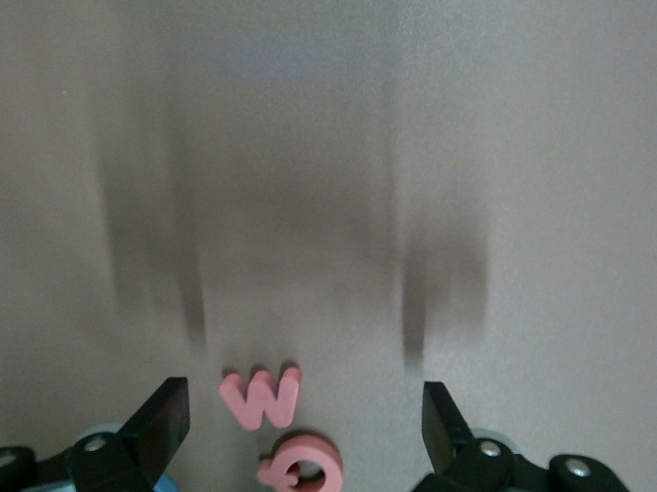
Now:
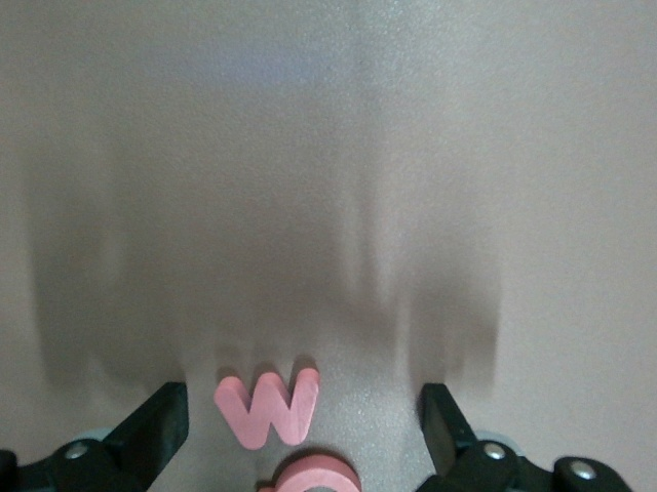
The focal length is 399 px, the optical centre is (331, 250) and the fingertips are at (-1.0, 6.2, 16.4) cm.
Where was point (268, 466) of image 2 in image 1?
[268, 442]
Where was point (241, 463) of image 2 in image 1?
[246, 440]
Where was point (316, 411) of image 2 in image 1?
[301, 401]
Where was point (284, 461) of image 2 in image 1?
[280, 439]
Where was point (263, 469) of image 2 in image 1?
[264, 445]
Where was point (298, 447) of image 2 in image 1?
[288, 429]
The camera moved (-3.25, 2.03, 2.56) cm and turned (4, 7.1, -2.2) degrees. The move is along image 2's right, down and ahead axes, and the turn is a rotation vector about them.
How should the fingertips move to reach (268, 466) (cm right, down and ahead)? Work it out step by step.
Match in image 1: (268, 442)
Lens distortion: small
With the camera's turn undone = (268, 442) rotated by (-4, -7.1, 2.2) degrees = (204, 480)
Parallax in x = 204 - 268 = -64 px
Pixels from centre = 204 - 331 = -127 px
Depth = (focal length * move right - pixels from centre * move ahead) / parallax = (399 * (-3.25) - (-127) * 2.56) / (-64) = (-1296.75 - (-325.12)) / (-64) = -971.63 / (-64) = 15.2 cm
Right of the camera = (x - centre x) * depth / focal length = (268 - 331) * 15.2 / 399 = -2.4 cm
Down from the camera = (y - centre y) * depth / focal length = (466 - 250) * 15.2 / 399 = 8.2 cm
Offset = (right, down, depth) - fingertips = (-2.4, 8.2, 15.2) - (-1.0, 6.2, 16.4) = (-1.4, 2.0, -1.2) cm
Between the fingers? no
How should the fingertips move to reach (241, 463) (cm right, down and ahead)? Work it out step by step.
Match in image 1: (246, 440)
Lens distortion: small
With the camera's turn undone = (246, 440) rotated by (-4, -7.1, 2.2) degrees = (180, 479)
Parallax in x = 180 - 241 = -61 px
Pixels from centre = 180 - 331 = -151 px
Depth = (focal length * move right - pixels from centre * move ahead) / parallax = (399 * (-3.25) - (-151) * 2.56) / (-61) = (-1296.75 - (-386.56)) / (-61) = -910.19 / (-61) = 14.9 cm
Right of the camera = (x - centre x) * depth / focal length = (241 - 331) * 14.9 / 399 = -3.4 cm
Down from the camera = (y - centre y) * depth / focal length = (463 - 250) * 14.9 / 399 = 8.0 cm
Offset = (right, down, depth) - fingertips = (-3.4, 8.0, 14.9) - (-1.0, 6.2, 16.4) = (-2.4, 1.8, -1.5) cm
Between the fingers? maybe
